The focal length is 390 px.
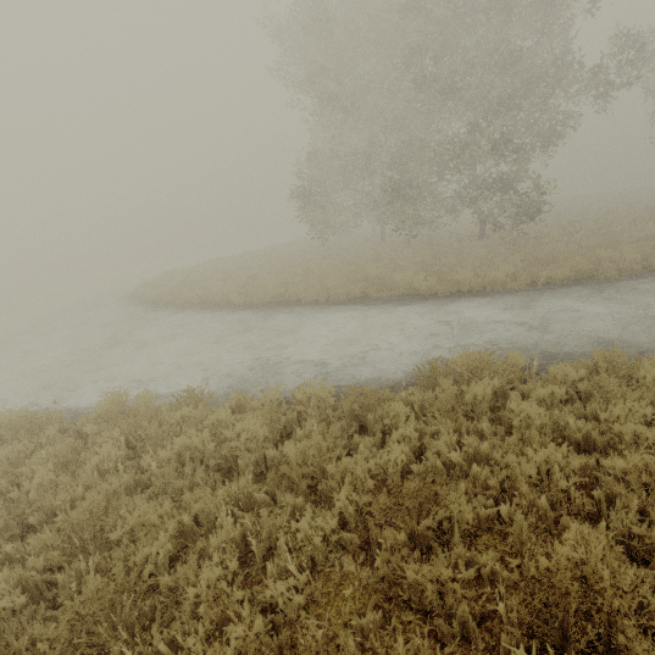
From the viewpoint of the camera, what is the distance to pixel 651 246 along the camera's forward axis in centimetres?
1237

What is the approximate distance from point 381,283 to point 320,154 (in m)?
14.6

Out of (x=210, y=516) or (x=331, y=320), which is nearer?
(x=210, y=516)

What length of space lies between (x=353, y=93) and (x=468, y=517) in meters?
20.1

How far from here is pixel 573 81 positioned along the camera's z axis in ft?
53.4

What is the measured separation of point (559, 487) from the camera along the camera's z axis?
12.4ft

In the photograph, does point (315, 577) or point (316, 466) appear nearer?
point (315, 577)

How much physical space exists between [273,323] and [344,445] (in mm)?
8063

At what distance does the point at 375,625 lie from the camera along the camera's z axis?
319cm

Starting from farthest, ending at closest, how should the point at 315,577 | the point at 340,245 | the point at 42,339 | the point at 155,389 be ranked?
the point at 340,245
the point at 42,339
the point at 155,389
the point at 315,577

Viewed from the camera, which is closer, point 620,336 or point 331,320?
point 620,336

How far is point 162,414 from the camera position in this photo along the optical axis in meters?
6.69

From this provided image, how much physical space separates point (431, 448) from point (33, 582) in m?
4.30

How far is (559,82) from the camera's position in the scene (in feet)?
50.4

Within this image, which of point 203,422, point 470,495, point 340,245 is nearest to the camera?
point 470,495

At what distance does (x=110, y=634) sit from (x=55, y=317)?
69.0 feet

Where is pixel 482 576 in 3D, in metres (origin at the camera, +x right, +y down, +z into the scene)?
(1.38, 2.20, 3.45)

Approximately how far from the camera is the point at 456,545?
135 inches

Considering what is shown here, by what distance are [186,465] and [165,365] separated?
6.18 m

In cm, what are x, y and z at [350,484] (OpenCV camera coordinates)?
(27, 172, 432)

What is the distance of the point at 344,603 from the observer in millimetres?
3349

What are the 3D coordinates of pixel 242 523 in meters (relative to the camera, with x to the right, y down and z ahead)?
(-0.85, 1.99, 4.08)

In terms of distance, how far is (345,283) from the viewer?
1528 centimetres
